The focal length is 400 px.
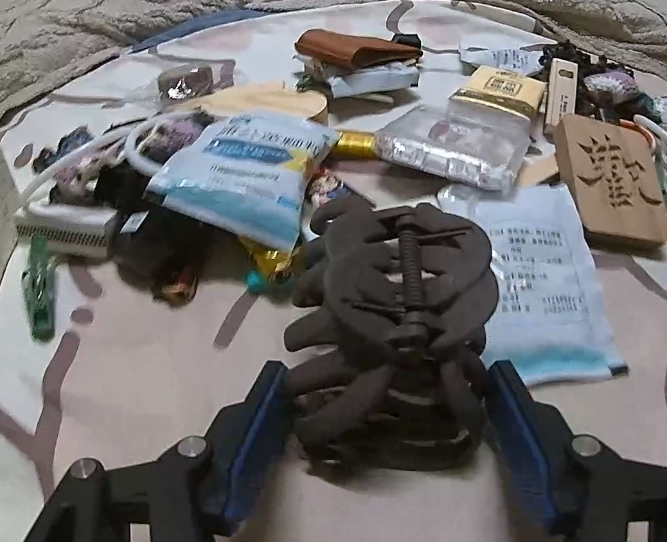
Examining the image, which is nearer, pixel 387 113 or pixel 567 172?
pixel 567 172

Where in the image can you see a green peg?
[42, 290]

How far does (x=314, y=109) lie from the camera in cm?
22.5

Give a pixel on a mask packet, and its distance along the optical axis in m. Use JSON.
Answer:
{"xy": [543, 271], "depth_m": 0.145}

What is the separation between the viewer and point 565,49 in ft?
0.756

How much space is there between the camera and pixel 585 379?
0.121 metres

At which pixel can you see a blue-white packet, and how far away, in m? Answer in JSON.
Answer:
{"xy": [247, 175], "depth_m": 0.168}

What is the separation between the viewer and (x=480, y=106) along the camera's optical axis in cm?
21.4

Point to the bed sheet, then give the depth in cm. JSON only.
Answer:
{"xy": [132, 393], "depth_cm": 13.4}

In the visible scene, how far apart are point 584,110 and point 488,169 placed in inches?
5.04

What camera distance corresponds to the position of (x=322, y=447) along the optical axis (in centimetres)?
10.7

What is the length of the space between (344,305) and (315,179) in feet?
0.362

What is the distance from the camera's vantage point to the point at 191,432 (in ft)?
0.405

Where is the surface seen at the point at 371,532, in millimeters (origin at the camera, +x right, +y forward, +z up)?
(9, 98, -77)

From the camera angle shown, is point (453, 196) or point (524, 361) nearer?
point (524, 361)

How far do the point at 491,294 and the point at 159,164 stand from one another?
0.155 meters

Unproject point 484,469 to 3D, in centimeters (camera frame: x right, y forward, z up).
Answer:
(4.5, 10.6, -6.3)

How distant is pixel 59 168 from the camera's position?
0.166 meters

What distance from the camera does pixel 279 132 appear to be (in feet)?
0.639

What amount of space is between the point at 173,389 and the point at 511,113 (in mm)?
227

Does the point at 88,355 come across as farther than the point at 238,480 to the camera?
Yes
